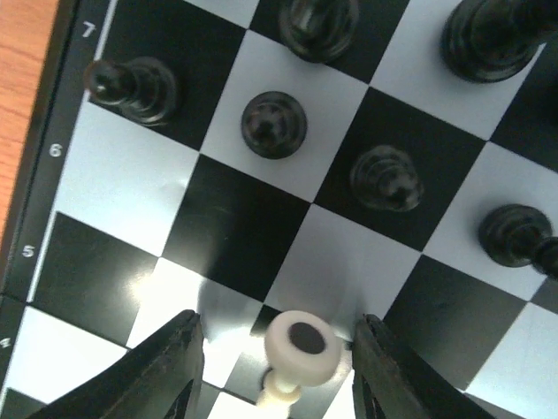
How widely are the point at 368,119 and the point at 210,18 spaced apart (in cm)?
4.4

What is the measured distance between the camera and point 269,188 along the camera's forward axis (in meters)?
0.089

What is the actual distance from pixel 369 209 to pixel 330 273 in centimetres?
2.0

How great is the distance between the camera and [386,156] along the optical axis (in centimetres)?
7.8

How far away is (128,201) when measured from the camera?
0.305ft

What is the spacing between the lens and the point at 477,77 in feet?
0.248

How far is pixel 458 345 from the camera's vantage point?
0.313 ft

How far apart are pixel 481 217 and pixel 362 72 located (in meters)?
0.047

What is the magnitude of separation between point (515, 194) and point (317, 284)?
55 mm

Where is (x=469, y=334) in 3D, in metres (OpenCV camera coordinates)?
(0.052, 0.034, 0.094)

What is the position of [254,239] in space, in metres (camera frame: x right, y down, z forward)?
(-0.007, 0.008, 0.093)

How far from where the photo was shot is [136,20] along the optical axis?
0.082m

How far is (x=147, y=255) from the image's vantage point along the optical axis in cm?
9.6

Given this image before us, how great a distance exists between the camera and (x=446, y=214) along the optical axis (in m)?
0.087

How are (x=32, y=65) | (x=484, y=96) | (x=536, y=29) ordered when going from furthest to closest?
(x=32, y=65)
(x=484, y=96)
(x=536, y=29)

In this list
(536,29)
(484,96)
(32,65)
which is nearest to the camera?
(536,29)

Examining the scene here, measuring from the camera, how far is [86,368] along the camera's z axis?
10.7 cm

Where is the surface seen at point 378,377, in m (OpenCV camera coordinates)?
(0.021, 0.036, 0.073)

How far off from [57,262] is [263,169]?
0.067 meters

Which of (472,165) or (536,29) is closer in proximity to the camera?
(536,29)

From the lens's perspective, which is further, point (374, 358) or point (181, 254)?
point (181, 254)

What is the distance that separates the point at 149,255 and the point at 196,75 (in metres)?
0.050

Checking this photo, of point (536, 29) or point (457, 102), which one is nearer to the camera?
point (536, 29)
